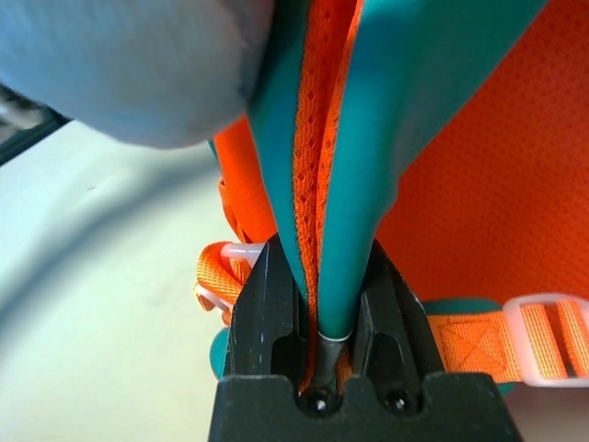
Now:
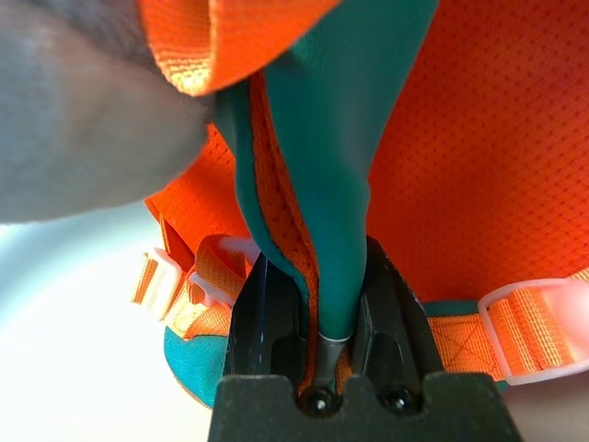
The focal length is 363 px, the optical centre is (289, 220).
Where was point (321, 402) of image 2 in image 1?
on the gripper
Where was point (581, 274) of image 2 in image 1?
out of view
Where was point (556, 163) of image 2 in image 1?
out of view
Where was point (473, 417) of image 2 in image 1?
on the gripper
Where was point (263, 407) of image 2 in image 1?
on the gripper
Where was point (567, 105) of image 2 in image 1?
out of view
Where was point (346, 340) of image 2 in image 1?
on the gripper
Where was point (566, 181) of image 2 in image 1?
out of view
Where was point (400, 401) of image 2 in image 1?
on the gripper
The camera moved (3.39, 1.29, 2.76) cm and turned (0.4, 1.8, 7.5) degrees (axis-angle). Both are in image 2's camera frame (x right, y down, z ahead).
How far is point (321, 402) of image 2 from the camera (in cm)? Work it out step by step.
Match in image 1: it moves with the camera, so can't triangulate
Estimated depth ≈ 6.3 cm
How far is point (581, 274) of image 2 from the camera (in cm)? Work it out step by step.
Match in image 1: out of view, so can't triangulate
Estimated depth ≈ 10.7 cm
